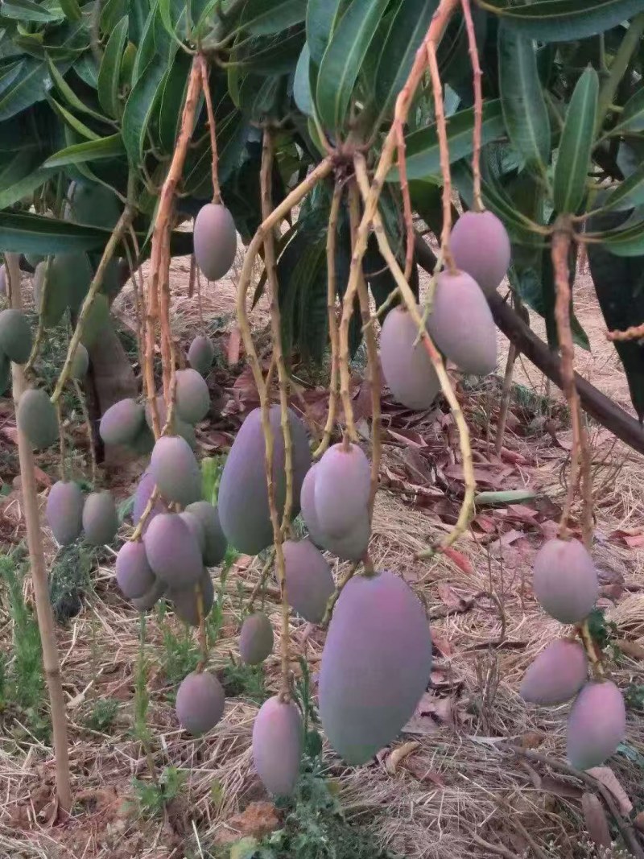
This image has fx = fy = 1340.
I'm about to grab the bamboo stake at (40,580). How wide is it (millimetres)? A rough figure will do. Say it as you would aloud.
twenty millimetres
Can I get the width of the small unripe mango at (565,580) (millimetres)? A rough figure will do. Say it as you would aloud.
forty-four millimetres
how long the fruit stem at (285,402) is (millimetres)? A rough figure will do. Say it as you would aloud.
four hundred thirty-eight millimetres
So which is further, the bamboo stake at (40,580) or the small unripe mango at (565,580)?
the bamboo stake
